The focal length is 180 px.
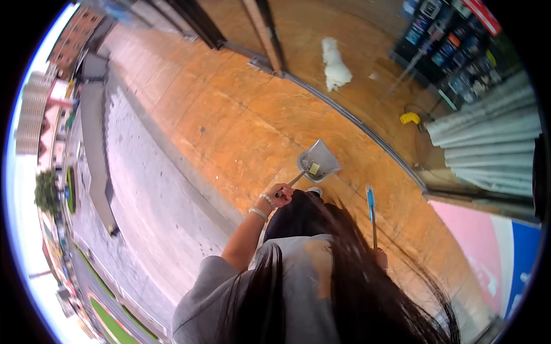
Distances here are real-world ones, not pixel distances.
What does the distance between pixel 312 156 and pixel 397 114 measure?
92.1 centimetres

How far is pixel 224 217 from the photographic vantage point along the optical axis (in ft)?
5.275

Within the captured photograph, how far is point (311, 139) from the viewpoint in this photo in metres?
1.390

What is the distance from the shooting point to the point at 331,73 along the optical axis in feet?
3.398

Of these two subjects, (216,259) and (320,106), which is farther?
(320,106)

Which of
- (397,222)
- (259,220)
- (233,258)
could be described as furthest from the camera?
(397,222)

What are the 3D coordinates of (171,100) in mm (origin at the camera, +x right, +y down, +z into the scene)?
(-1281, -953, 1706)

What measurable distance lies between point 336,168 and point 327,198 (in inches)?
9.61

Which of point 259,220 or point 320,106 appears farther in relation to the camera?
point 320,106

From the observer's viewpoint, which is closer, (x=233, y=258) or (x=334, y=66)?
(x=233, y=258)

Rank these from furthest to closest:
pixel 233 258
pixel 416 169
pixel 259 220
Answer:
pixel 416 169 → pixel 259 220 → pixel 233 258

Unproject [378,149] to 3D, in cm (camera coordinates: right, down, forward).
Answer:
(85.0, -24.5, 129.9)

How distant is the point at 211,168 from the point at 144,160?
5.393 feet

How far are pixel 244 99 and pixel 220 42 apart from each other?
84.0 centimetres

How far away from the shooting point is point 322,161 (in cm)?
127.0

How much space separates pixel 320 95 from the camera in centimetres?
138.4

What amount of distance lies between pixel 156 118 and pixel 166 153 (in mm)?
511

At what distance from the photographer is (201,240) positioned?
192.1 cm

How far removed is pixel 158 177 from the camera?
2003mm

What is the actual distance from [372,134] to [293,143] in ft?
2.274

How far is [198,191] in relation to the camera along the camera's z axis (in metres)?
1.664

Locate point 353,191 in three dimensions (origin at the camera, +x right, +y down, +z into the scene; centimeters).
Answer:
(62.7, 10.8, 135.3)

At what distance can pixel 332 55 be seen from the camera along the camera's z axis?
41.13 inches
